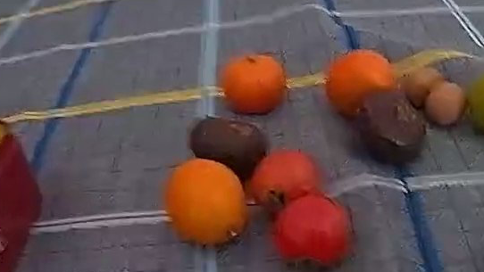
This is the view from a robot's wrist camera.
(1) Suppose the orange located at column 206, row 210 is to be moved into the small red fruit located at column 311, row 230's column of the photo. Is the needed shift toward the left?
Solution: no
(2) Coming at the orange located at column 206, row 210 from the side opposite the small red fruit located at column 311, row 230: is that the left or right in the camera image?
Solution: left
